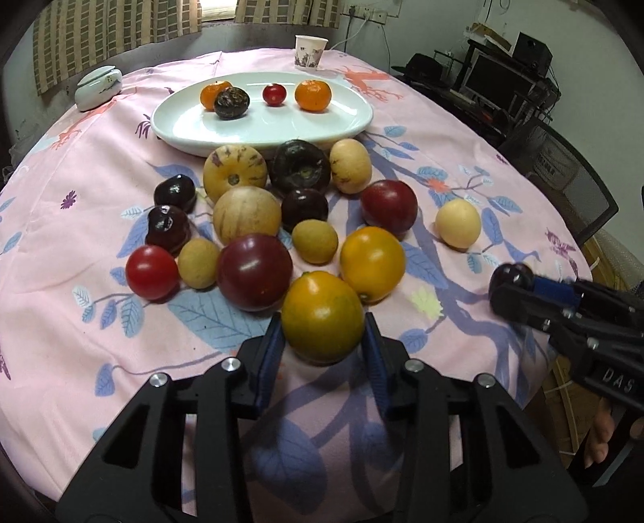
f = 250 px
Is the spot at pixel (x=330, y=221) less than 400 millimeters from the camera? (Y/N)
Y
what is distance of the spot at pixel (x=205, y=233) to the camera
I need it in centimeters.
14.8 centimeters
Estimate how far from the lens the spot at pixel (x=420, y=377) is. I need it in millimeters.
69 millimeters
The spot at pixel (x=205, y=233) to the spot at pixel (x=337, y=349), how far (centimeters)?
11.0 centimeters
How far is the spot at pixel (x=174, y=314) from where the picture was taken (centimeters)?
11.6 centimeters
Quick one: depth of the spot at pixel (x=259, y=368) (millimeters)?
77 millimeters
